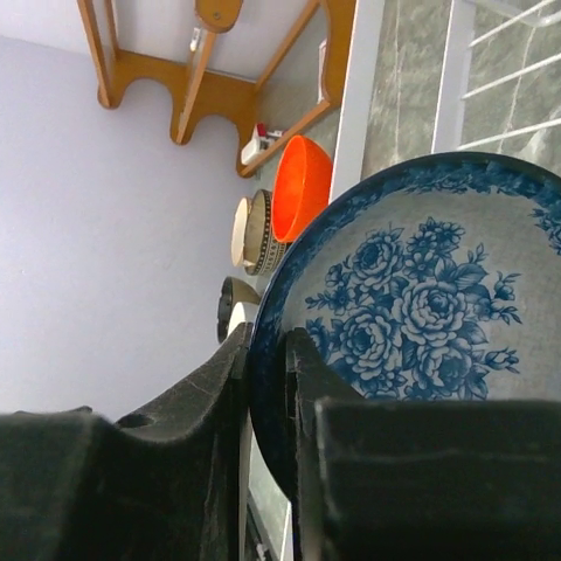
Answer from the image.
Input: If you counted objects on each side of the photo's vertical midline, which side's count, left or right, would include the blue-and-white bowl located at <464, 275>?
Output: right
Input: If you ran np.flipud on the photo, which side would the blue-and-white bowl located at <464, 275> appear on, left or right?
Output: right
